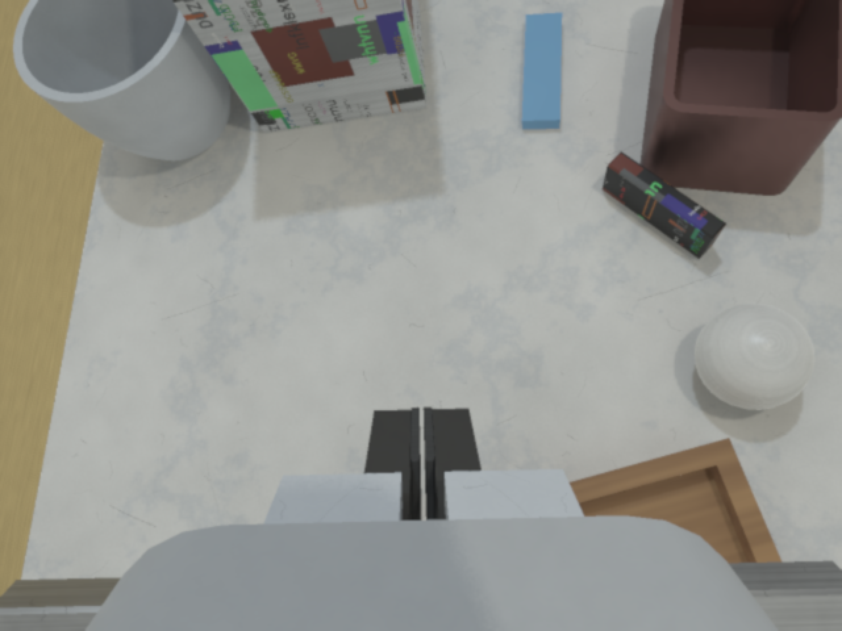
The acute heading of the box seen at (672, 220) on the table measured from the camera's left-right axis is 45°.
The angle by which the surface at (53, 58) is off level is 87°.
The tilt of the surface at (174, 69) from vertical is 1°.
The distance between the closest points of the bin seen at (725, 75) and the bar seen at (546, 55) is 38 millimeters.
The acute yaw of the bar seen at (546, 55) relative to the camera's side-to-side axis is 85°.
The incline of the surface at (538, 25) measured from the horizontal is 0°.
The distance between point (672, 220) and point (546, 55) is 105 millimeters.
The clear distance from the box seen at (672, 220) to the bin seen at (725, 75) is 7 millimeters.
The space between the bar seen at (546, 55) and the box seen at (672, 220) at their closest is 36 millimeters.
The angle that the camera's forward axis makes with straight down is 20°.
